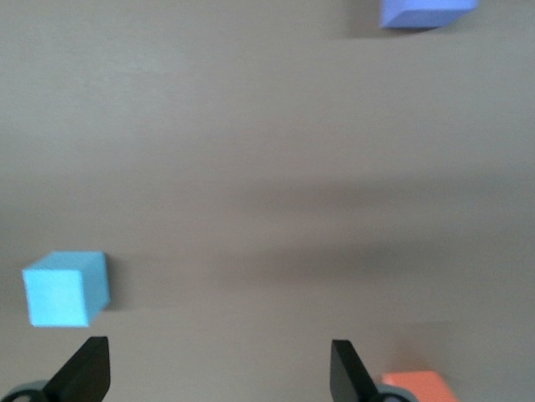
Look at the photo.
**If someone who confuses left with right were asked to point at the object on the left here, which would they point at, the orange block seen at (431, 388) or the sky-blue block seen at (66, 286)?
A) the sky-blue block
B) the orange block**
B)

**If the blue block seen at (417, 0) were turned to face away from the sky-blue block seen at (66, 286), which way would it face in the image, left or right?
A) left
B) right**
B)

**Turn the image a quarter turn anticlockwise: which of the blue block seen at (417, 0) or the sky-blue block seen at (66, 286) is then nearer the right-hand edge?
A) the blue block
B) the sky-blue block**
B)

